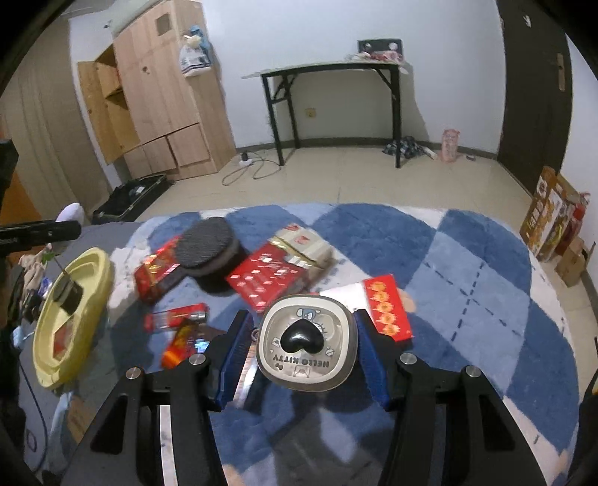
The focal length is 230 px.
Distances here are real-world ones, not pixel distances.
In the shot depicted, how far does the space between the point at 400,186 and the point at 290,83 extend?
1072 millimetres

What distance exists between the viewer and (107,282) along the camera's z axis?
0.890ft

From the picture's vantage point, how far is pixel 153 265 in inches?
9.41

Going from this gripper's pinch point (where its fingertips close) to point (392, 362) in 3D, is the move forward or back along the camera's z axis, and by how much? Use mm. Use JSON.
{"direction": "back", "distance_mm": 54}

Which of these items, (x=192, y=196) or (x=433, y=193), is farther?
(x=192, y=196)

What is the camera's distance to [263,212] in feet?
0.982

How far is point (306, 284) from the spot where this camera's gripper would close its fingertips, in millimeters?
78

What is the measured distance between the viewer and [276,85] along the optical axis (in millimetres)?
1377

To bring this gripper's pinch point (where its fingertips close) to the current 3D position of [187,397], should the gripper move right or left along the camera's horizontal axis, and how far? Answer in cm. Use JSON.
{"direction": "left", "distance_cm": 3.6}

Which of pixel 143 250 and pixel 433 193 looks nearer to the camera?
pixel 143 250

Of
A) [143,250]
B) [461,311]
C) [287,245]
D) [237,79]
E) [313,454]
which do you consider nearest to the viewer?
[313,454]

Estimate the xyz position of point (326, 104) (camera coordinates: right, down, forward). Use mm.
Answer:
(204, -1148, 1445)

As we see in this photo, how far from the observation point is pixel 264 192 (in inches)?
50.40

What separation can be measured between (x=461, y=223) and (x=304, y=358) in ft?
0.804

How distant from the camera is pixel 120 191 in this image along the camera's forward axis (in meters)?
1.551

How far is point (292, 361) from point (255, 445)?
0.349 ft

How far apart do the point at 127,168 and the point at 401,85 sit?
7.997 feet

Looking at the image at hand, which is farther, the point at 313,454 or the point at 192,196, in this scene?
the point at 192,196

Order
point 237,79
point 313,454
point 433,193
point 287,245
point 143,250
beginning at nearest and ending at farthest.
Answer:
point 313,454 → point 287,245 → point 143,250 → point 433,193 → point 237,79

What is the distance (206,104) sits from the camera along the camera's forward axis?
4.371 ft

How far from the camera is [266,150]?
5.830 feet

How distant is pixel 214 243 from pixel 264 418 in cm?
16.0

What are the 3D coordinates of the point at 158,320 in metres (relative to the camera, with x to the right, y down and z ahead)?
(-0.157, 0.069, 0.215)

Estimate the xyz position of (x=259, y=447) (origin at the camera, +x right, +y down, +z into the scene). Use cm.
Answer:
(-3.0, 14.1, 12.7)

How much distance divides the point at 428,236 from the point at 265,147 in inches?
73.38

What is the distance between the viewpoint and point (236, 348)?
89 millimetres

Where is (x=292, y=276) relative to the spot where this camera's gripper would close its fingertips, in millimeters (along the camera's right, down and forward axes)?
(-8, -21, 69)
